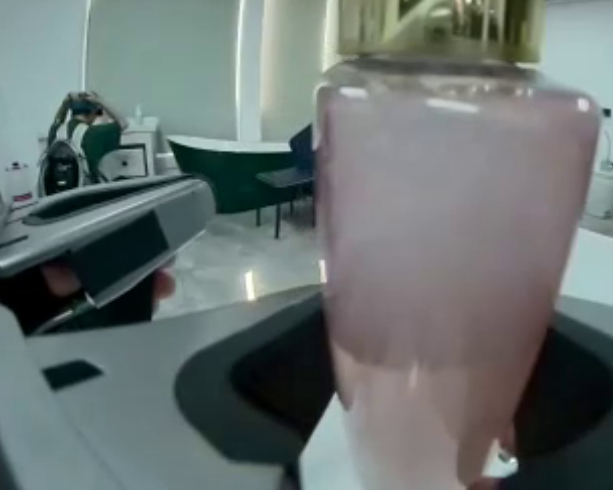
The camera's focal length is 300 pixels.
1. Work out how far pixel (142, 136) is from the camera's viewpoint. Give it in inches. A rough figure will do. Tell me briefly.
Looking through the camera, pixel (142, 136) is about 103 in away.
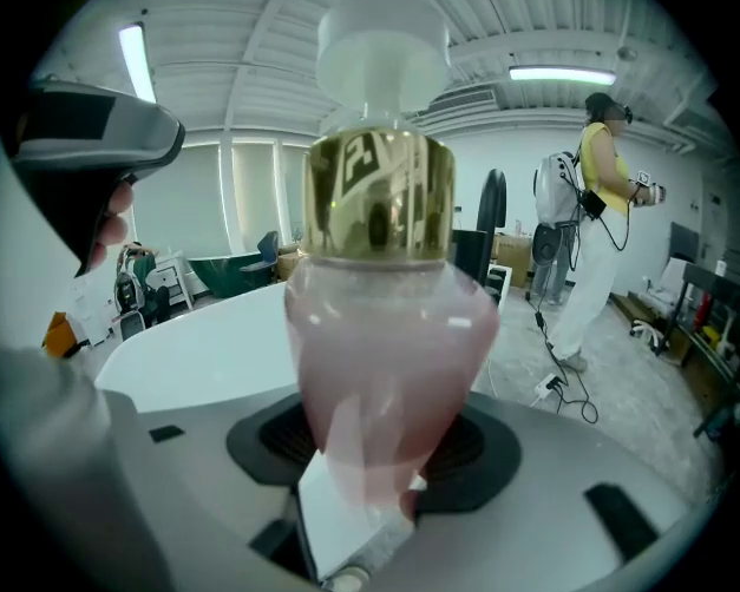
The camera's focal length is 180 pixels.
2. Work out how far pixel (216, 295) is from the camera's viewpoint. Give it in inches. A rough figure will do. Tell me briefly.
Looking through the camera, pixel (216, 295) is about 91 in away.
